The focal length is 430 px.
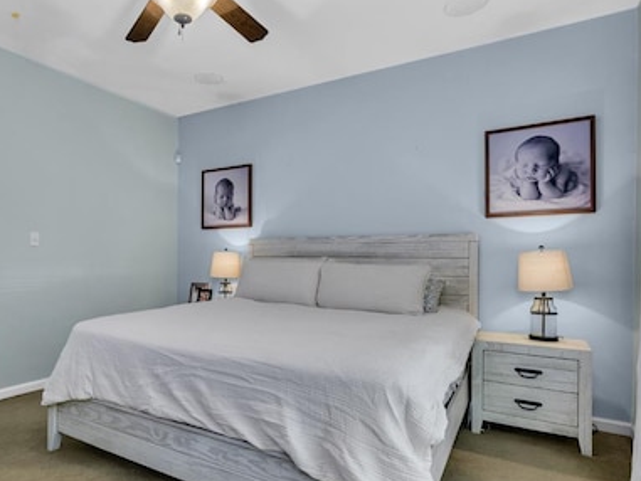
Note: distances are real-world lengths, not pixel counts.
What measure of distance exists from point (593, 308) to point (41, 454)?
3.39 meters

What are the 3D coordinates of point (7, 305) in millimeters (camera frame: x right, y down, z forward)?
(-2366, 492, 2895)

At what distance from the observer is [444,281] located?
10.8 feet

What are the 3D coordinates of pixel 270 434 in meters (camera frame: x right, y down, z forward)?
(-0.20, 0.72, 1.55)

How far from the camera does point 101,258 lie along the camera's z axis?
12.0 feet

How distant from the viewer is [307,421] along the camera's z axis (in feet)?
4.96

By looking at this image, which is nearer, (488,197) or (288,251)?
(488,197)

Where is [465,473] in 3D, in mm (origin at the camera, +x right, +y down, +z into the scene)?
(698, 1174, 2254)

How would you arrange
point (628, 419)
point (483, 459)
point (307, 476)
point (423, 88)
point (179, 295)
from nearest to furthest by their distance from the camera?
point (307, 476), point (483, 459), point (628, 419), point (423, 88), point (179, 295)

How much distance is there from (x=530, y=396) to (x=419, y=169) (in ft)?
5.69

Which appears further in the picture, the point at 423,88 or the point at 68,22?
the point at 423,88

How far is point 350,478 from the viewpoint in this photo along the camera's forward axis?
140 cm

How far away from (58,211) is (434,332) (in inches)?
118

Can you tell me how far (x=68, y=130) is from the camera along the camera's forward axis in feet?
11.0

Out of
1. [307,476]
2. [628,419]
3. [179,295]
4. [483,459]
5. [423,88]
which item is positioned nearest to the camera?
[307,476]

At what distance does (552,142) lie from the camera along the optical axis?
3.13 meters

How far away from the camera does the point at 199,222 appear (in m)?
4.43

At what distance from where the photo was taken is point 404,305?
285 cm

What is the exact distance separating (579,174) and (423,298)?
1.26 meters

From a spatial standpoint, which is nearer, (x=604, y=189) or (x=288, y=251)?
(x=604, y=189)

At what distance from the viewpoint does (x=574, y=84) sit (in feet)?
10.2

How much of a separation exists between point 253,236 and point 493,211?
2057mm

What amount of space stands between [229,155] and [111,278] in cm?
166
